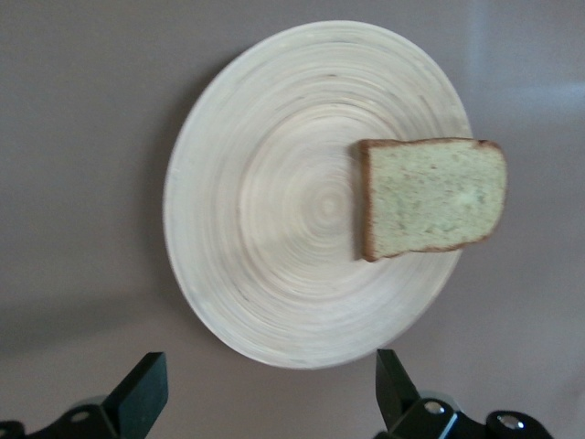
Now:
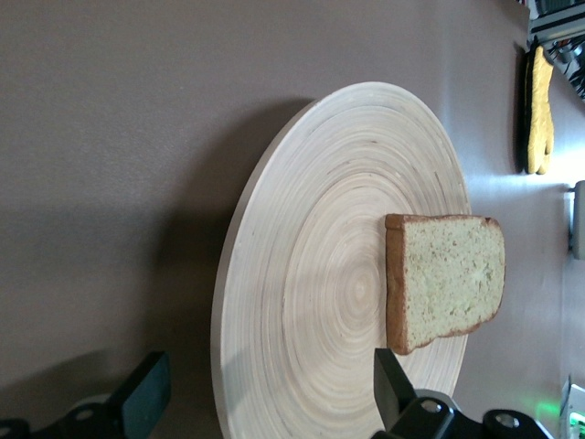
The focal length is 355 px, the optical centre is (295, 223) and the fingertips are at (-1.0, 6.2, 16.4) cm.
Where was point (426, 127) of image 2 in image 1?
[398, 52]
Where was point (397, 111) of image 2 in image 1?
[353, 43]
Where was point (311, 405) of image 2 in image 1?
[270, 285]
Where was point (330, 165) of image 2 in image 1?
[277, 102]
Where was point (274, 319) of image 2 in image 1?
[230, 222]
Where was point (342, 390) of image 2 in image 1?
[307, 280]
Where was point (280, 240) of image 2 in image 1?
[228, 165]
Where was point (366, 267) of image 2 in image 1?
[335, 186]
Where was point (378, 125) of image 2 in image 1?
[333, 60]
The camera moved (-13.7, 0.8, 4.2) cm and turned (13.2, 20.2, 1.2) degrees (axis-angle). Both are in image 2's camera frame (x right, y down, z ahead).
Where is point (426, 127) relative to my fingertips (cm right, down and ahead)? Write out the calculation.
Match in image 1: (398, 52)
Lens distortion: small
Corrected for the turn = (398, 52) rotated by (-13.2, -20.2, -1.2) degrees = (264, 148)
Parallax in x = 264 - 426 = -162 px
Pixels from centre = 264 - 295 = -31 px
Depth = (focal length * move right - pixels from centre * move ahead) / parallax = (355 * (-13.7) - (-31) * 4.2) / (-162) = (-4863.5 - (-130.2)) / (-162) = -4733.3 / (-162) = 29.2 cm
Right of the camera = (x - centre x) * depth / focal length = (426 - 295) * 29.2 / 355 = 10.8 cm
Down from the camera = (y - centre y) * depth / focal length = (127 - 223) * 29.2 / 355 = -7.9 cm
From the fingertips = (right, down, depth) - fingertips = (10.8, -7.9, 29.2) - (-1.0, 6.2, 16.4) = (11.8, -14.1, 12.8) cm
Between the fingers? no
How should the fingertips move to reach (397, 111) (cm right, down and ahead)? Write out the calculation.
Match in image 1: (353, 43)
Lens distortion: small
Corrected for the turn = (353, 43) rotated by (-13.2, -20.2, -1.2) degrees = (224, 137)
Parallax in x = 224 - 397 = -173 px
Pixels from centre = 224 - 295 = -71 px
Depth = (focal length * move right - pixels from centre * move ahead) / parallax = (355 * (-13.7) - (-71) * 4.2) / (-173) = (-4863.5 - (-298.2)) / (-173) = -4565.3 / (-173) = 26.4 cm
Right of the camera = (x - centre x) * depth / focal length = (397 - 295) * 26.4 / 355 = 7.6 cm
Down from the camera = (y - centre y) * depth / focal length = (111 - 223) * 26.4 / 355 = -8.3 cm
From the fingertips = (right, down, depth) - fingertips = (7.6, -8.3, 26.4) - (-1.0, 6.2, 16.4) = (8.6, -14.5, 10.0) cm
Between the fingers? no
